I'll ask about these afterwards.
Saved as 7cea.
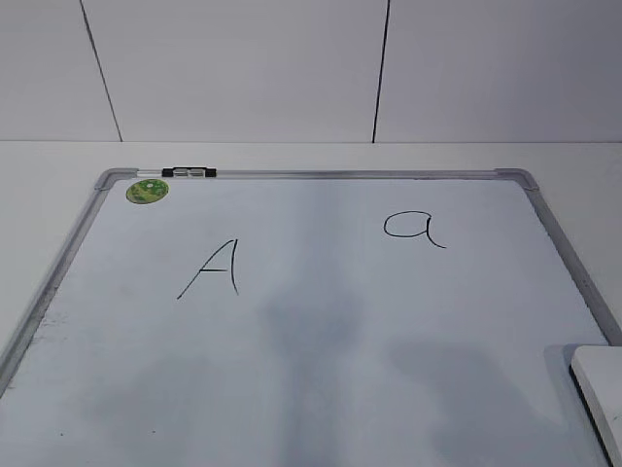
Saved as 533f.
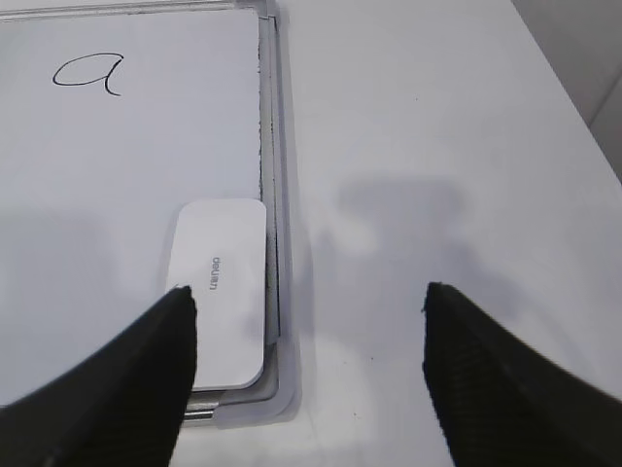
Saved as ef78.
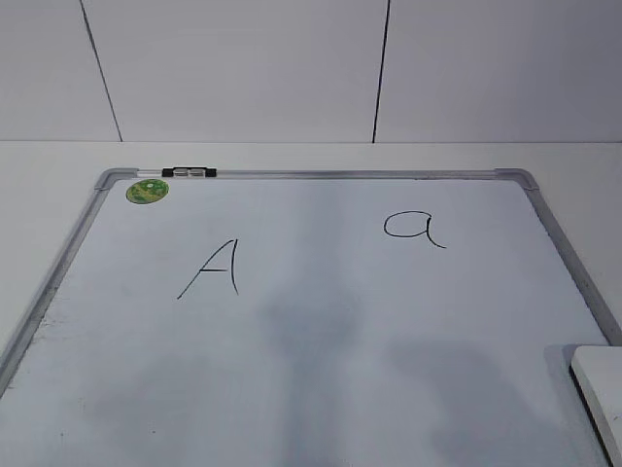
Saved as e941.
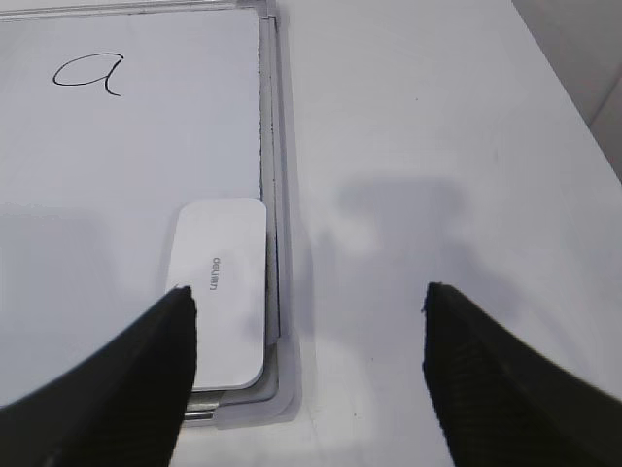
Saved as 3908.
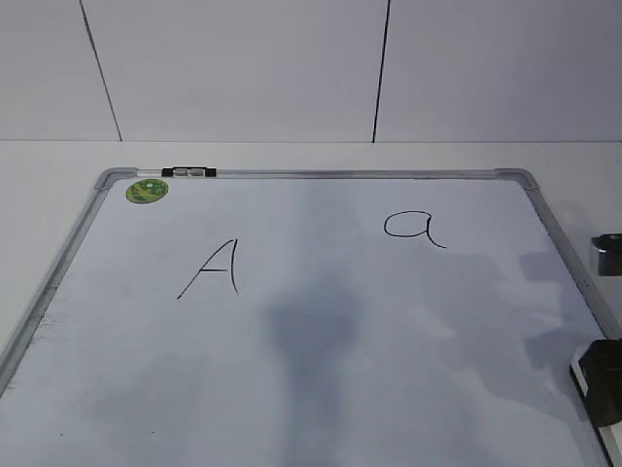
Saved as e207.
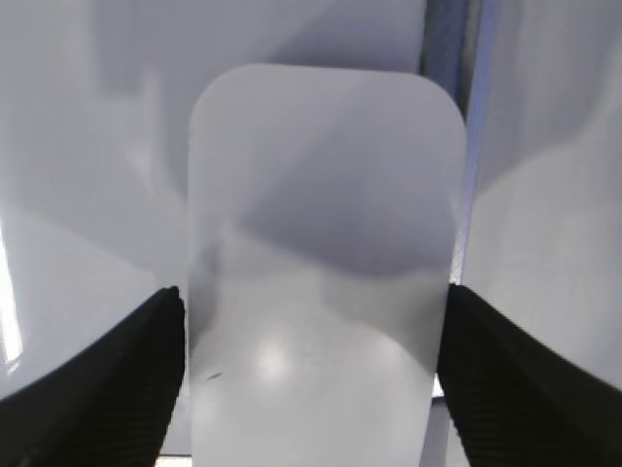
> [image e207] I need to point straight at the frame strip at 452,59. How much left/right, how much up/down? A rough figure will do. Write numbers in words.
right: four centimetres / up: six centimetres
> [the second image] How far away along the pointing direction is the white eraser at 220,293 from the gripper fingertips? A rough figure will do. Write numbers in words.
fifteen centimetres
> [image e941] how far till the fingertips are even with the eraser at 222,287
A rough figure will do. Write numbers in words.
fifteen centimetres
